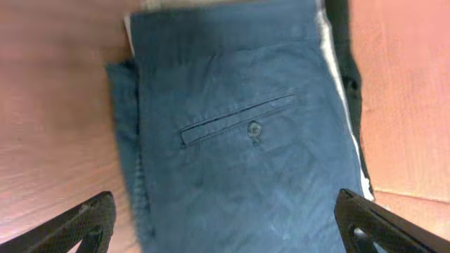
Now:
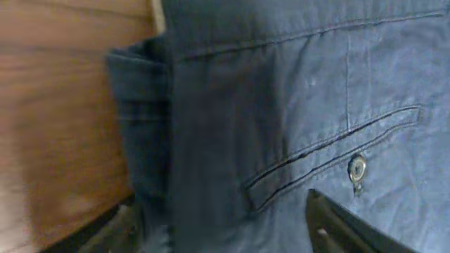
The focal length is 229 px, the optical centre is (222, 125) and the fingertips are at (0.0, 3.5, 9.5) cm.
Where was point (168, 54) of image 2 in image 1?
[135, 67]
